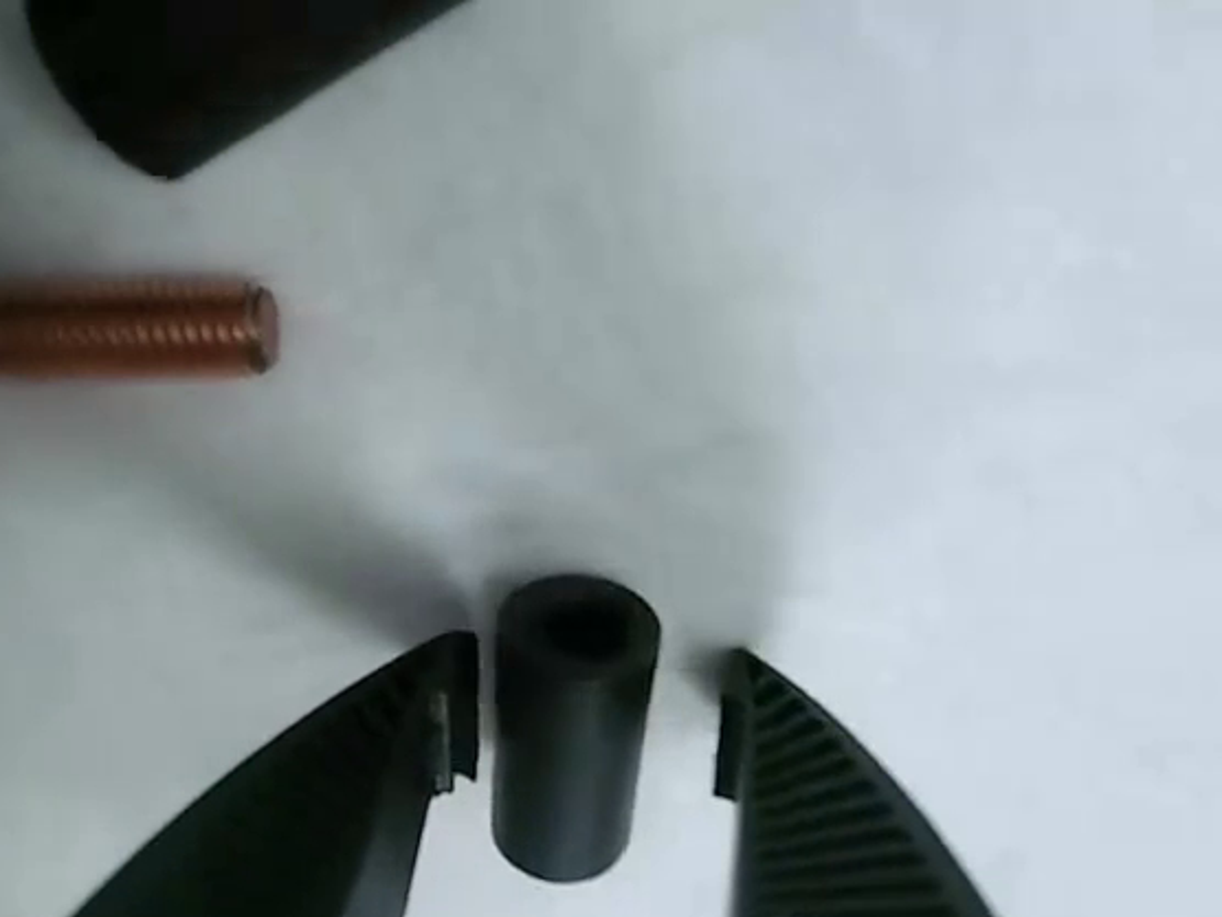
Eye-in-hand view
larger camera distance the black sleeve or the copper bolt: The black sleeve.
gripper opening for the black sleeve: 1.8 cm.
